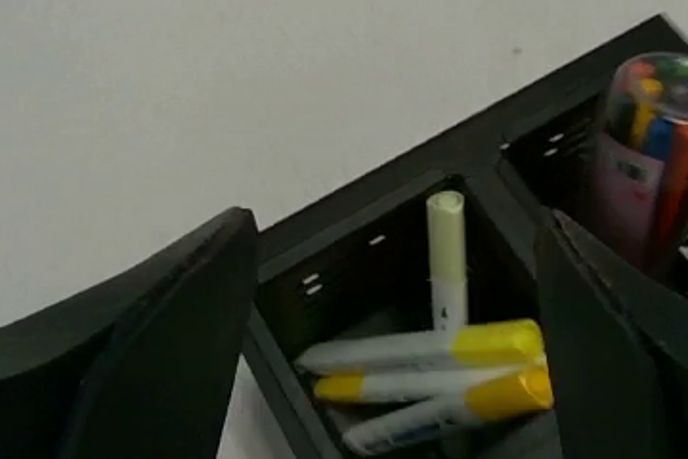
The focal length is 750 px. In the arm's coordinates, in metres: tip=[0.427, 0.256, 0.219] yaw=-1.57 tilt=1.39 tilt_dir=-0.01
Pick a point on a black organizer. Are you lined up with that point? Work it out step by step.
Black organizer: pixel (343, 266)
Where the gripper would land, going straight down: (390, 374)
Error right in the image ≈ -0.018 m
Error up in the image ≈ 0.028 m
Image right, in the arm's axes = (cos(yaw), sin(yaw)) = (cos(-1.57), sin(-1.57)) = (0.001, -1.000)
Image up, in the arm's axes = (-sin(yaw), cos(yaw)) = (1.000, 0.001)
Move = error right × image right + error up × image up = -0.018 × (0.001, -1.000) + 0.028 × (1.000, 0.001) = (0.028, 0.018) m
Goal = tip + move = (0.427, 0.256) + (0.028, 0.018) = (0.455, 0.274) m
Length of the move = √(0.028² + 0.018²) = 0.033 m
Lined up (within 0.02 m)? 0.033 ≥ 0.02, so no
